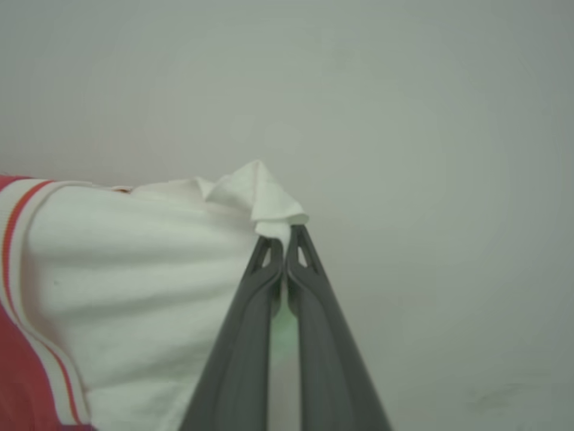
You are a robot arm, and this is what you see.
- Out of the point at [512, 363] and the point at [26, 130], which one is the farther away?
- the point at [512, 363]
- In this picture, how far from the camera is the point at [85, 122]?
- 0.238 metres
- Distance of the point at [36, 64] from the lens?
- 0.220 metres
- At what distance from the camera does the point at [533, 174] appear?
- 0.262 metres
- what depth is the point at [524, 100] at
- 0.240 metres
